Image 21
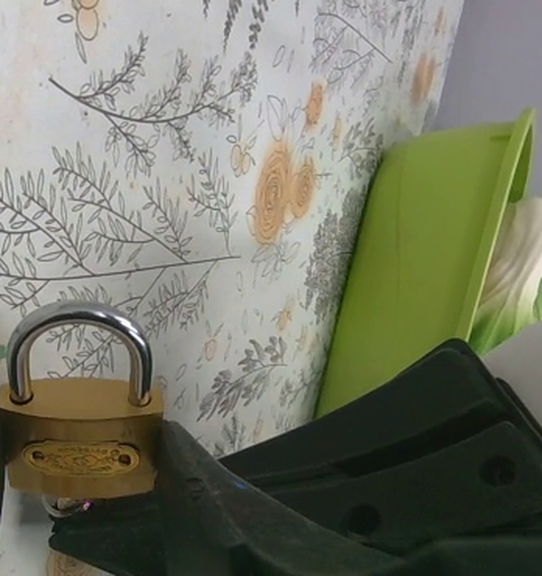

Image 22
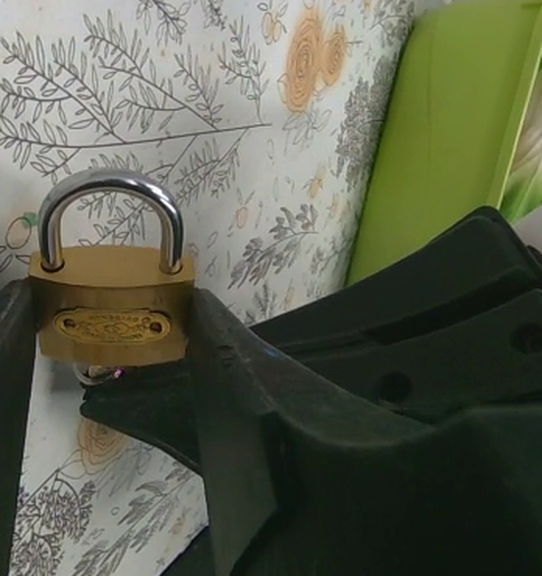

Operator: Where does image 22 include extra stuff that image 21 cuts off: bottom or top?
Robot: bottom
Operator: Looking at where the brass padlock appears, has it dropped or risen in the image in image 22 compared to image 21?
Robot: risen
